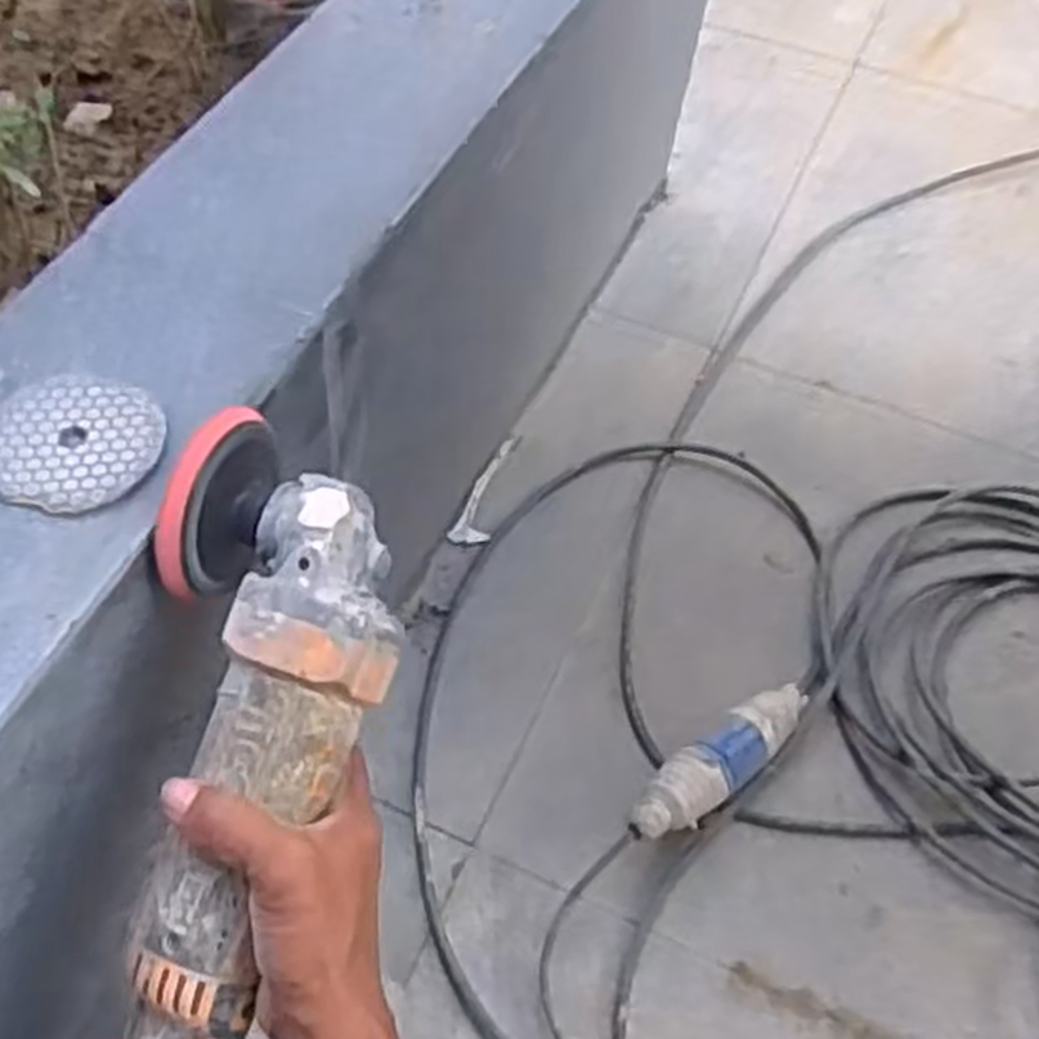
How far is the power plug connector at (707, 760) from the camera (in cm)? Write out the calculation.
Opposite edges: (634, 832), (801, 691)
True size ~ 16.9 cm
Apparent size = sqrt((801 - 634)**2 + (832 - 691)**2) = 219 px
Focal length ~ 1110 px
Depth = focal length * true size / apparent size = 1110 * 16.9 / 219 = 85.7 cm
